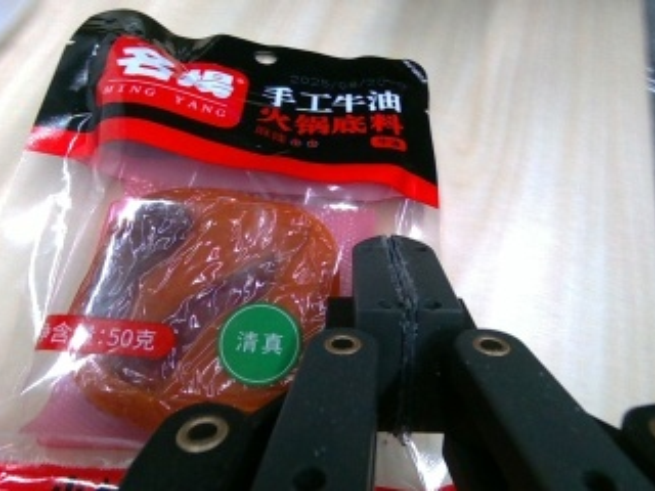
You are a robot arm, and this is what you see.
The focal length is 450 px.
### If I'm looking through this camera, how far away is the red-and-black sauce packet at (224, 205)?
4.6 inches

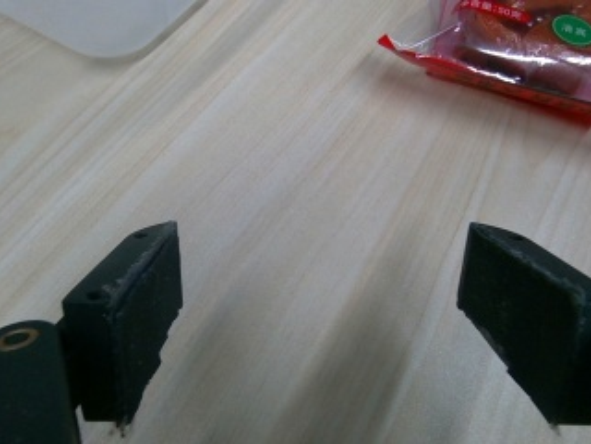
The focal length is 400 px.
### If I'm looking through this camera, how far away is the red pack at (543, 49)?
6.1 inches

